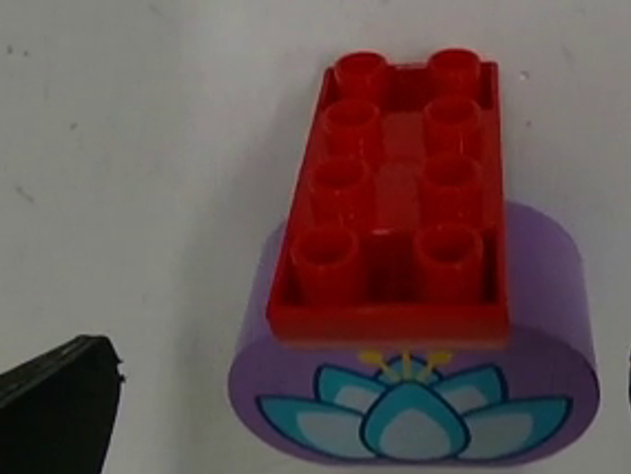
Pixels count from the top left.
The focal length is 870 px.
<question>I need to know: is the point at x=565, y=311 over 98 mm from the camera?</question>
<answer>yes</answer>
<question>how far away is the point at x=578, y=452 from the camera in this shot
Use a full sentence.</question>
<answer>The depth of the point at x=578, y=452 is 185 mm.</answer>
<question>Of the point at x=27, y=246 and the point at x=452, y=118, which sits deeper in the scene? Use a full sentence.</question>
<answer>Of the point at x=27, y=246 and the point at x=452, y=118, the one sitting further away is the point at x=27, y=246.</answer>
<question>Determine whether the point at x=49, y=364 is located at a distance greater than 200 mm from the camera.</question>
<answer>no</answer>
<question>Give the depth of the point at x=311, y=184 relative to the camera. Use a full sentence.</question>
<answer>Along the camera's viewing axis, the point at x=311, y=184 is 125 mm out.</answer>
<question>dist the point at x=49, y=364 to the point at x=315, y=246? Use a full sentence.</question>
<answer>As the crow flies, the point at x=49, y=364 to the point at x=315, y=246 is 48 mm.</answer>
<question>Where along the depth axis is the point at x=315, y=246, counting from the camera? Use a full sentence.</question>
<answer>From the lens, the point at x=315, y=246 is about 117 mm away.</answer>
